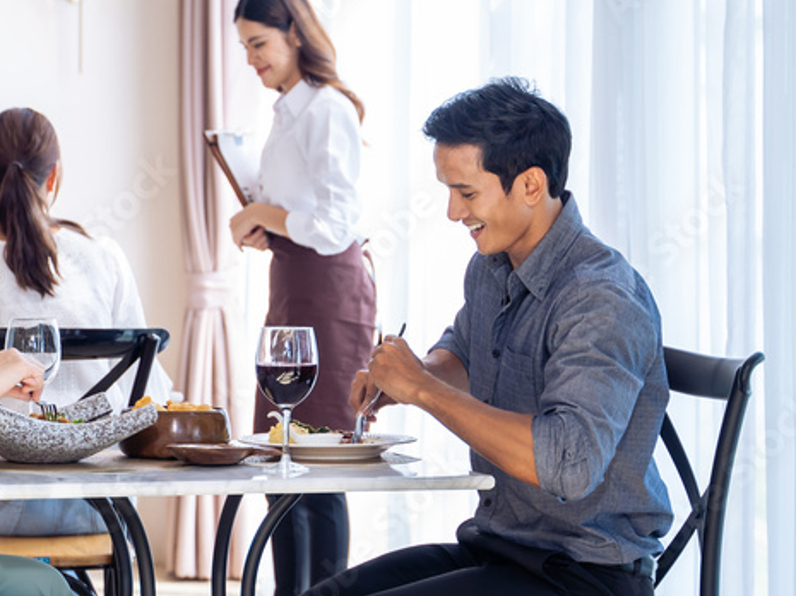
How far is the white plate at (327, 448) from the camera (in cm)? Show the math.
Opposite edges: (241, 443), (417, 440)
Real span ~ 22.4 cm
Span in pixels = sqrt((417 - 241)**2 + (443 - 440)**2) = 176 px
Focal length ~ 1510 px
Depth = focal length * real span / span in pixels = 1510 * 22.4 / 176 = 192.2 cm
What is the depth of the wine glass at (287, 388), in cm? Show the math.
Opposite edges: (287, 326), (287, 478)
Real span ~ 19.0 cm
Span in pixels = 478 - 326 = 152 px
Depth = focal length * real span / span in pixels = 1510 * 19.0 / 152 = 188.8 cm
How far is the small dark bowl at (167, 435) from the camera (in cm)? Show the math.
Opposite edges: (123, 440), (229, 441)
Real span ~ 13.4 cm
Span in pixels = sqrt((229 - 123)**2 + (441 - 440)**2) = 106 px
Depth = focal length * real span / span in pixels = 1510 * 13.4 / 106 = 190.9 cm
